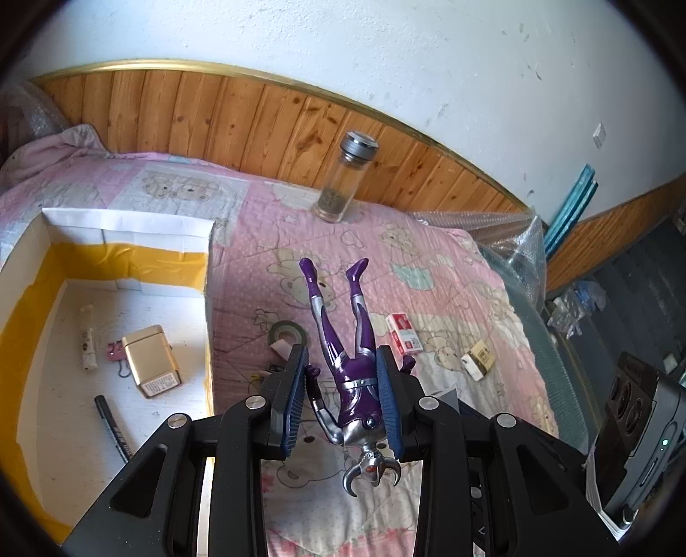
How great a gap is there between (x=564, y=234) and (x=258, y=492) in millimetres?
1241

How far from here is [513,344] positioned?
521mm

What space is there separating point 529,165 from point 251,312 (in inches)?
35.48

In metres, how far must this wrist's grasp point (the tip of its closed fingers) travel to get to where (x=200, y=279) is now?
0.217

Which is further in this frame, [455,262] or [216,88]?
[455,262]

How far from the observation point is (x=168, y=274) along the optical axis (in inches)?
10.01

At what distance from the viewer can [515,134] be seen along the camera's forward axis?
54.8cm

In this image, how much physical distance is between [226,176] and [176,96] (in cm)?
22.4

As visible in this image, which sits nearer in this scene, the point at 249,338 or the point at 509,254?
the point at 249,338

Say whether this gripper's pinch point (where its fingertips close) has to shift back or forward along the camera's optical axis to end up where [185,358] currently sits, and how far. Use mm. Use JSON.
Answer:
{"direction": "forward", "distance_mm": 112}

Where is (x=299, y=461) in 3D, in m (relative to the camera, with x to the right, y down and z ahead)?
(-0.041, 0.180, 0.223)

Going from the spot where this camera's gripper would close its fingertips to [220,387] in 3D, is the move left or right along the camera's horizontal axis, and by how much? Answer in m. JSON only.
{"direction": "left", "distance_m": 0.124}

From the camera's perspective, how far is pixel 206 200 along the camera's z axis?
1.384 feet

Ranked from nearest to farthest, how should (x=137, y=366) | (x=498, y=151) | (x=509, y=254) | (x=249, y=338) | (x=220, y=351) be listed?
1. (x=137, y=366)
2. (x=220, y=351)
3. (x=249, y=338)
4. (x=498, y=151)
5. (x=509, y=254)

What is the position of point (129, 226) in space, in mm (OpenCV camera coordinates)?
(-201, -55, 190)

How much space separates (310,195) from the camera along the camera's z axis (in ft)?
1.869

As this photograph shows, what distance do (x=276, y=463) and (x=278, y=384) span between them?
0.621 feet

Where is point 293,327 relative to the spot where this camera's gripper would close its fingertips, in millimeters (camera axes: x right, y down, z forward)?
(-57, 20, 192)

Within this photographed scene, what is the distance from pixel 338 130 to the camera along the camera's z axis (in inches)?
20.11

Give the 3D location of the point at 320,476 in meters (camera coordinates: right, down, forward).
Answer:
(-0.019, 0.197, 0.218)

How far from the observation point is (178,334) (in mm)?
256

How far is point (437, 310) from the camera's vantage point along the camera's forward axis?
479 mm

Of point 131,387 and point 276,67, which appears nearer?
point 131,387

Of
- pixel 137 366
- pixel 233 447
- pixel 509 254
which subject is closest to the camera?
pixel 233 447

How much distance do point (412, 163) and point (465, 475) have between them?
672 mm

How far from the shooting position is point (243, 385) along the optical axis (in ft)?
0.836

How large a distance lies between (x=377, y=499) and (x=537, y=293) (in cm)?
98.1
